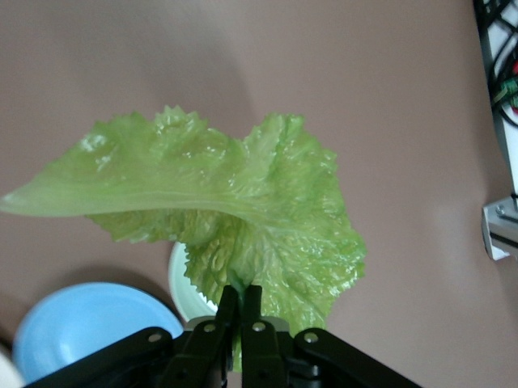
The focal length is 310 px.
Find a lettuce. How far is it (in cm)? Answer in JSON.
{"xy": [252, 204], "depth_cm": 13.6}
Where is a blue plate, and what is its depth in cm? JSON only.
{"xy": [79, 319], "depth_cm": 37.8}
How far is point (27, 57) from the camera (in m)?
0.321
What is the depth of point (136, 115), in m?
0.127
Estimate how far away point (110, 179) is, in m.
0.116
